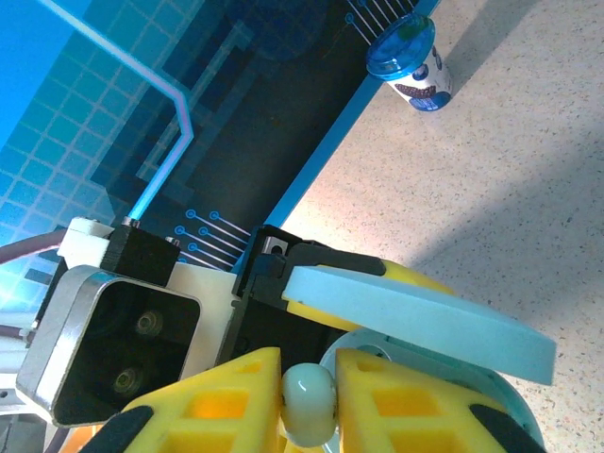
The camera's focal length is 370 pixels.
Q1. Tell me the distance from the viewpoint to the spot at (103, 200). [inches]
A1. 23 inches

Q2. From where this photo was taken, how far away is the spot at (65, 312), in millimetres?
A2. 105 millimetres

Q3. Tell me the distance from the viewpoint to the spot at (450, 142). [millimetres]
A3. 483 millimetres

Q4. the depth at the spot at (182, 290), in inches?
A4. 6 inches

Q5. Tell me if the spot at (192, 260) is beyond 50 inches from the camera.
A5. nope

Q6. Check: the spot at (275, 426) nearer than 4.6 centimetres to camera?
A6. nope

